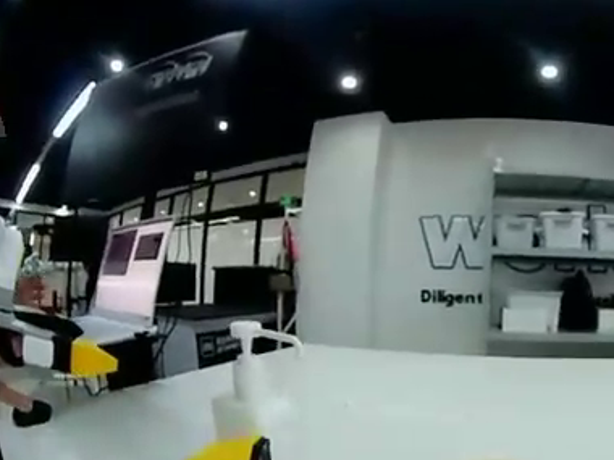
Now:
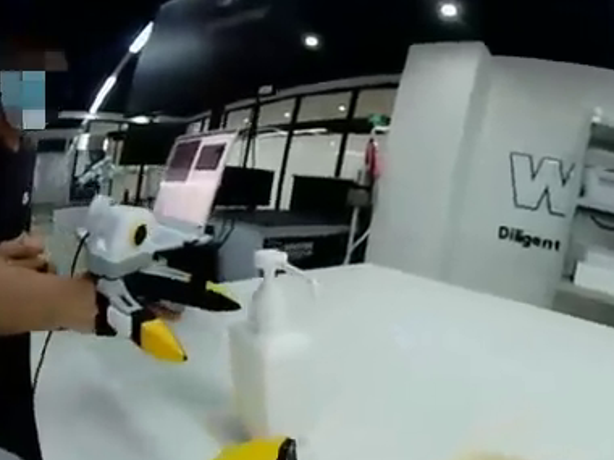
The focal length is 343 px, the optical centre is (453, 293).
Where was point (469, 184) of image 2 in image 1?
[385, 254]
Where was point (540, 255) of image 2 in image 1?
[465, 311]
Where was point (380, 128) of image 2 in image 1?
[292, 210]
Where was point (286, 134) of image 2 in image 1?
[202, 225]
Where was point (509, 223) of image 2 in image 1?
[430, 286]
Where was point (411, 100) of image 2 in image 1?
[319, 178]
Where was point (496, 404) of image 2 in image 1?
[464, 439]
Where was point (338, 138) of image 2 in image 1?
[252, 224]
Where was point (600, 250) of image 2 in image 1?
[521, 294]
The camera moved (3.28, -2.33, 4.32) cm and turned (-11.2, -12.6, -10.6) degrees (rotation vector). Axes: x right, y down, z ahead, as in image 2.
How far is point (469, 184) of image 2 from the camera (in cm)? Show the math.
In image 1: (385, 254)
Lens distortion: small
With the camera's turn undone = (385, 254) rotated by (11.2, 12.6, 10.6) degrees = (475, 180)
Parallax in x = 475 - 469 = 6 px, too small to triangulate
Estimated depth ≈ 301.8 cm
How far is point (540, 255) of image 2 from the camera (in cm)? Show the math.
In image 1: (465, 311)
Lens distortion: small
With the camera's turn undone = (465, 311) rotated by (11.2, 12.6, 10.6) degrees = (545, 252)
Parallax in x = 545 - 540 = 5 px, too small to triangulate
Estimated depth ≈ 289.3 cm
